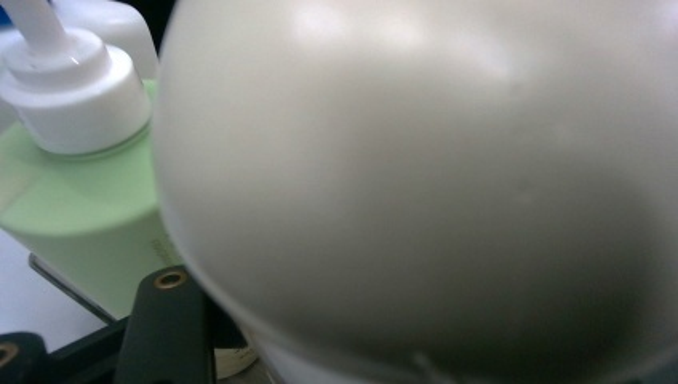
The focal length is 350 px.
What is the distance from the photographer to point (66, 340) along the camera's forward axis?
0.252 m

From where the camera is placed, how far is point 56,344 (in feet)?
0.820
